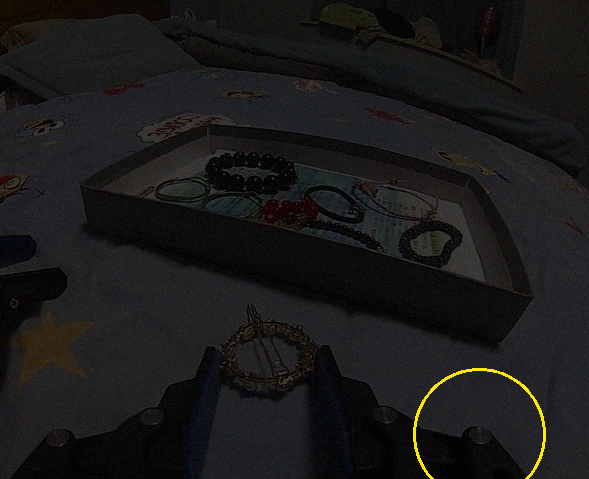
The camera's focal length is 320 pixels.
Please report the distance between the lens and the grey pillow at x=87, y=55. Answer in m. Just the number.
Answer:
0.679
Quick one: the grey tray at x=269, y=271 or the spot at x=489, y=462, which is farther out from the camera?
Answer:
grey tray at x=269, y=271
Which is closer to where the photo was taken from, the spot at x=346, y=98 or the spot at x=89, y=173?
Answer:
spot at x=89, y=173
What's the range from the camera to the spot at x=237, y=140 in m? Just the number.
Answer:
0.339
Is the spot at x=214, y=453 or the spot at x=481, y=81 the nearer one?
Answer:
spot at x=214, y=453
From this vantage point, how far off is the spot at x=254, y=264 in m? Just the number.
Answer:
0.170
